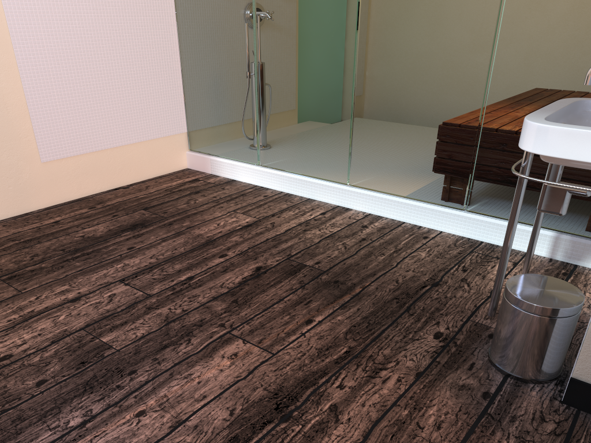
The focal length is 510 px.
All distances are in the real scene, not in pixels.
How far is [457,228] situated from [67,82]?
2.27 meters

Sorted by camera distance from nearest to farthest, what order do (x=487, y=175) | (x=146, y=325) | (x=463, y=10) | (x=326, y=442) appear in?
(x=326, y=442) → (x=146, y=325) → (x=463, y=10) → (x=487, y=175)

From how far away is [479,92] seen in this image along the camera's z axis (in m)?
2.32

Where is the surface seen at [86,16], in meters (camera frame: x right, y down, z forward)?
(-1.16, -1.26, 2.85)

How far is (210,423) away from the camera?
4.68ft

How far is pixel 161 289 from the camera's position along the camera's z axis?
2091 millimetres

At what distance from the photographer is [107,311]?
6.35ft

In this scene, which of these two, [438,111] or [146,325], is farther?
[438,111]

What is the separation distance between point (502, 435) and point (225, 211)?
1.93m

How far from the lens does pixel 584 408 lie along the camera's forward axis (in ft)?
4.79

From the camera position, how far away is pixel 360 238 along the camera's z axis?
2569 mm

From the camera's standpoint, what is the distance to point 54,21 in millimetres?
2721

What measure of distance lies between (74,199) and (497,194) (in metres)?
2.39

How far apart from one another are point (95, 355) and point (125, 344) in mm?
101

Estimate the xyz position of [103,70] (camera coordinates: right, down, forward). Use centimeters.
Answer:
(-113, -101, 301)

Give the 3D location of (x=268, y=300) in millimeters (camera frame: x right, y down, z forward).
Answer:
(-108, 230, 2015)

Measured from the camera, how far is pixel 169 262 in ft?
7.59

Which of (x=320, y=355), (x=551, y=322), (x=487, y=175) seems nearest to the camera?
(x=551, y=322)

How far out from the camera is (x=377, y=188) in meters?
2.83

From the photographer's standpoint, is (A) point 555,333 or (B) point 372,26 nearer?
(A) point 555,333

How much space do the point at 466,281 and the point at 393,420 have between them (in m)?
0.92

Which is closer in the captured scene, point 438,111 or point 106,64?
point 438,111

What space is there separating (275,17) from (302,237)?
4.17ft
